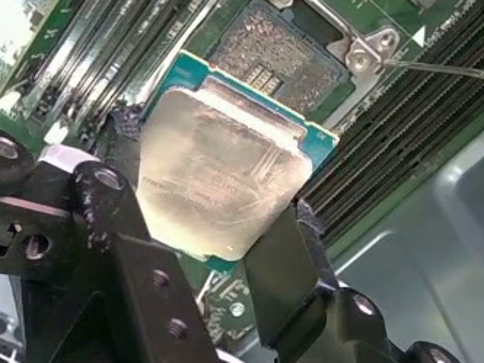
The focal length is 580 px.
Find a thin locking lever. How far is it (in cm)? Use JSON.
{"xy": [462, 70], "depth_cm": 19.8}
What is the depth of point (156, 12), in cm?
22.4
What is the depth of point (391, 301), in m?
0.245
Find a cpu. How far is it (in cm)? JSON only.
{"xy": [219, 165], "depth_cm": 14.2}
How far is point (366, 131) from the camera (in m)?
0.246
